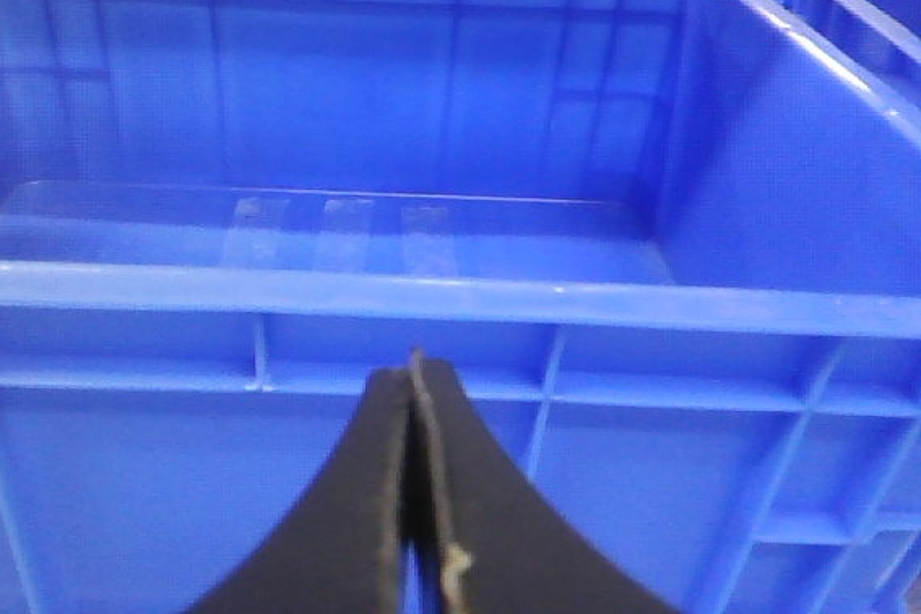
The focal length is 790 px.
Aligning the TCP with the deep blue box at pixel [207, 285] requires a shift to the left.
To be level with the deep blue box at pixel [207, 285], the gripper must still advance 0.048m.
